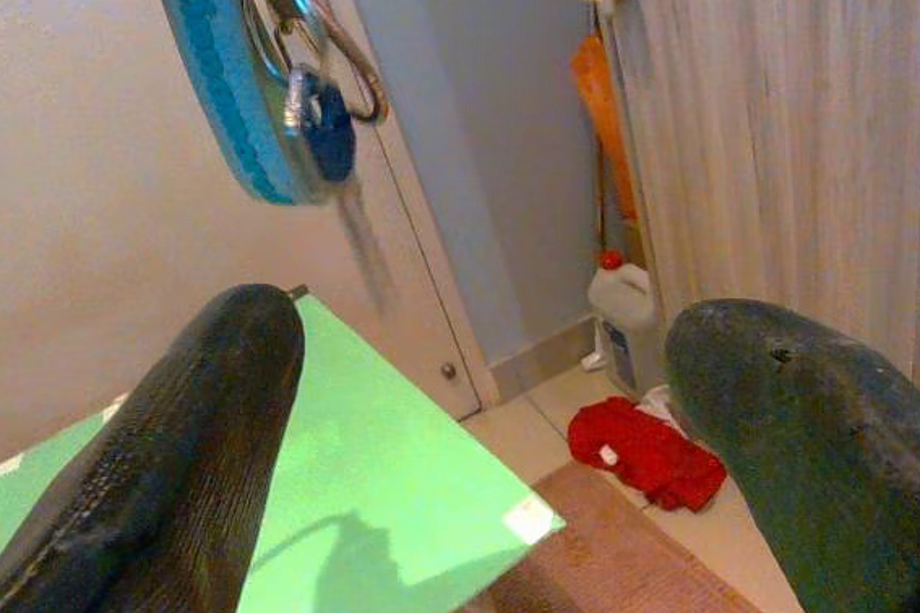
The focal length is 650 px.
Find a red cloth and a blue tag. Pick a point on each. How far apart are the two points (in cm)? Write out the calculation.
Red cloth: at (643, 451), depth ≈ 102.6 cm
Blue tag: at (234, 59), depth ≈ 11.1 cm
Offset across the image ≈ 46.2 cm
Depth offset = 102.6 − 11.1 = 91.5 cm
Straight-line distance = √(offset across the image² + depth offset²) = √(46.2² + 91.5²) = 102.5 cm
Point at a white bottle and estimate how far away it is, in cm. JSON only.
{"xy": [630, 318], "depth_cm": 105.2}
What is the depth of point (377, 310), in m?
1.142
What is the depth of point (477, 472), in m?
0.433
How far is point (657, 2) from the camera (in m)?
0.675
